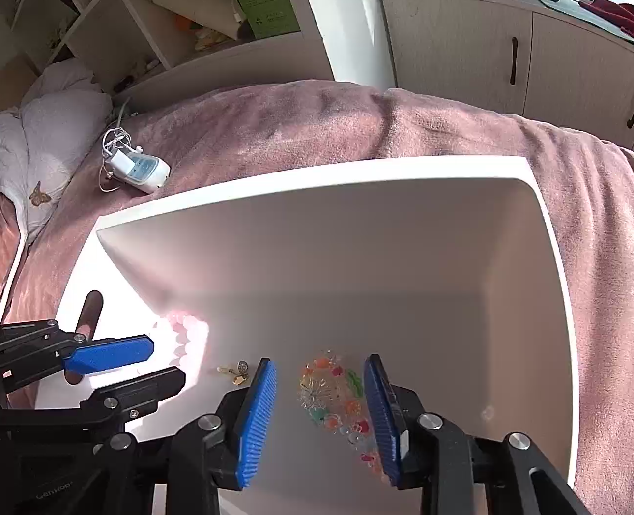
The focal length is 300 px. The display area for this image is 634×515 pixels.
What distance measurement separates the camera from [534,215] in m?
0.096

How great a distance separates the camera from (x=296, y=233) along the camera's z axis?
0.161 m

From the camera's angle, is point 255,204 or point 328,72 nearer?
point 255,204

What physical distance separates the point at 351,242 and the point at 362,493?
0.473 feet

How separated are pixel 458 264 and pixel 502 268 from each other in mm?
27

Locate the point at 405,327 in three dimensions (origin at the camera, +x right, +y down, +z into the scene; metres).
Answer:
(0.056, 0.043, 0.181)

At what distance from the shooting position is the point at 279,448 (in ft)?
0.534

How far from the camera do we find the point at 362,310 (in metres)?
0.196

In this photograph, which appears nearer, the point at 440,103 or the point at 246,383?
the point at 246,383

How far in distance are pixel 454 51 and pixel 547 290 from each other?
0.742m

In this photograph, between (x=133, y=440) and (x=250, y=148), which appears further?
(x=250, y=148)

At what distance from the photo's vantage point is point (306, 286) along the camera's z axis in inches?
8.10

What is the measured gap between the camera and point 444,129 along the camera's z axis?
259 mm

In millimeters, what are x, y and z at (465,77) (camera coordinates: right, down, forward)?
(368, -467, 601)

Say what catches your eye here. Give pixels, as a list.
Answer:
- colourful bracelet [336, 398]
- rumpled duvet [46, 128]

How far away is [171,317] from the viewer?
0.811ft

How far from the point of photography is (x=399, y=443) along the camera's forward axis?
0.066 m

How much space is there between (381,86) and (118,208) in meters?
0.625
